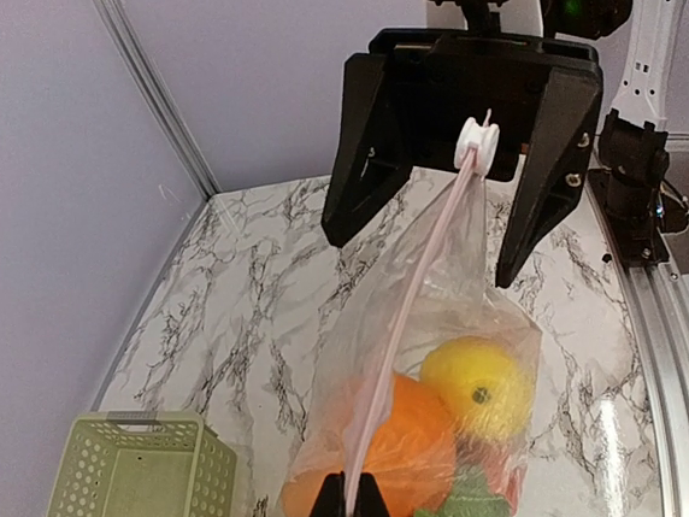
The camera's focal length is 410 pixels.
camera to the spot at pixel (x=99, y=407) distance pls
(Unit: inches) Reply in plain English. The depth of the spot at pixel (x=99, y=407) is 19.9 in.
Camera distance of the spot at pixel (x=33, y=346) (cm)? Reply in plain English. Looking through the camera, the spot at pixel (x=33, y=346) is about 45.0 cm away.
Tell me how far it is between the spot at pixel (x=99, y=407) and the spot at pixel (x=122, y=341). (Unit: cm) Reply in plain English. Taking depth into account, the spot at pixel (x=99, y=407) and the spot at pixel (x=122, y=341) are 13.0 cm apart.
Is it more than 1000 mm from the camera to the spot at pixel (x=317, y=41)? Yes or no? No.
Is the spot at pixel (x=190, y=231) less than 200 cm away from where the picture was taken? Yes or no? Yes.
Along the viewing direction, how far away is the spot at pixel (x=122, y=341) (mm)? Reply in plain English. In camera coordinates, the spot at pixel (x=122, y=341) has a depth of 605 mm.
